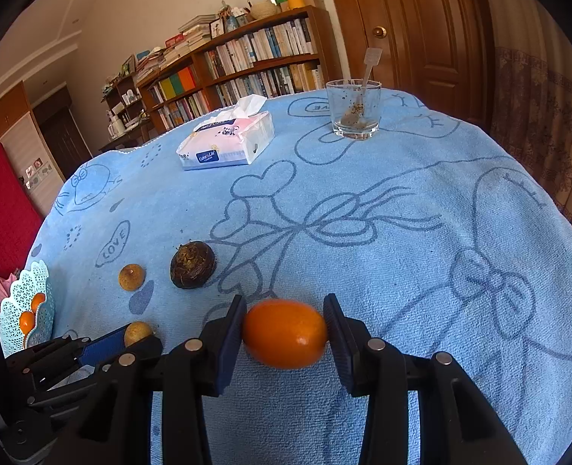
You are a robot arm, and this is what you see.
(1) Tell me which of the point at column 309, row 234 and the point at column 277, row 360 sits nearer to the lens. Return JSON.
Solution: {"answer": "point at column 277, row 360"}
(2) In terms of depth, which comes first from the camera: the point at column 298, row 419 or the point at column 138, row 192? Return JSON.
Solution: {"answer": "point at column 298, row 419"}
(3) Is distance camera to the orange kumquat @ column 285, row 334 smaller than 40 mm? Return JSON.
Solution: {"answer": false}
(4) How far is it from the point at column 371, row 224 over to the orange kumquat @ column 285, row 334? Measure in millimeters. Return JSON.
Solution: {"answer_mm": 119}
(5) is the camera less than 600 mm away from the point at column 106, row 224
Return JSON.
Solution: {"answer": true}
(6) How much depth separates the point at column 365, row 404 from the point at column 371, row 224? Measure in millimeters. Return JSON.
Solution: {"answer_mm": 85}
